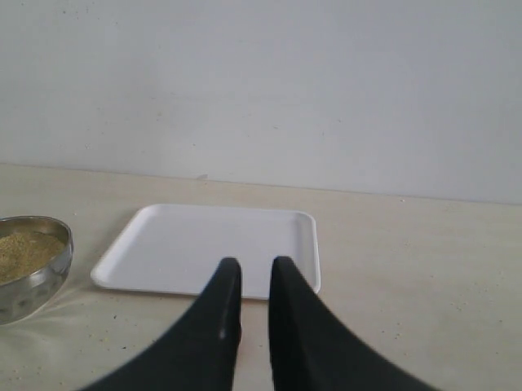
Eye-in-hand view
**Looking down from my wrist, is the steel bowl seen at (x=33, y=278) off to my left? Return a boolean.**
True

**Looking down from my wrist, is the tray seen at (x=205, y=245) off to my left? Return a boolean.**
True

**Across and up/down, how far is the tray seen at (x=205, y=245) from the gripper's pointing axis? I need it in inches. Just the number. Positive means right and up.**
-2.6, -7.7

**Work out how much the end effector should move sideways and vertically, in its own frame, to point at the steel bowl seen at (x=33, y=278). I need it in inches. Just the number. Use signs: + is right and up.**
-8.0, -5.6

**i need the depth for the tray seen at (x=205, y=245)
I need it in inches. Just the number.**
20.8

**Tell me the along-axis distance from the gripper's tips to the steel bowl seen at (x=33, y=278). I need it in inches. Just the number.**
8.6

